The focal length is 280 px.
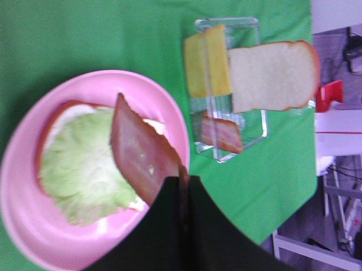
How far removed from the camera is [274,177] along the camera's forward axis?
1.928ft

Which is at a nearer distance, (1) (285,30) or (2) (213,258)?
(2) (213,258)

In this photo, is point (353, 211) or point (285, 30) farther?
point (353, 211)

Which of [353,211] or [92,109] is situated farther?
[353,211]

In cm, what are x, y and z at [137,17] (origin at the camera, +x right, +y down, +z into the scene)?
(-5.1, -12.7, 33.8)

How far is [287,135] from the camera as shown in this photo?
24.23 inches

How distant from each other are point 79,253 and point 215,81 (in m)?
0.249

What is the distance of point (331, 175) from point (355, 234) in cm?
84.9

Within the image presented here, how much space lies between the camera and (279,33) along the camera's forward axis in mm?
580

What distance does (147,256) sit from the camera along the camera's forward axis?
6.4cm

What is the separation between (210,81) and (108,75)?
13.9 centimetres

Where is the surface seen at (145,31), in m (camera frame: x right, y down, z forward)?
(-0.043, -0.113, 0.346)

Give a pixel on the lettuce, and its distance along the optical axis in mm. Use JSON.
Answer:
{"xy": [78, 169], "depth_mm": 268}

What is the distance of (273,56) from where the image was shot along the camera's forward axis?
0.416 metres

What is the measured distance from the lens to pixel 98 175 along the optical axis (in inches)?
11.10

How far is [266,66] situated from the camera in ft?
1.389

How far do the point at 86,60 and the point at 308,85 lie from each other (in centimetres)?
30.3

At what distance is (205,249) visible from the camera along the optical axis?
0.067 m

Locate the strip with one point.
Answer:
(138, 155)
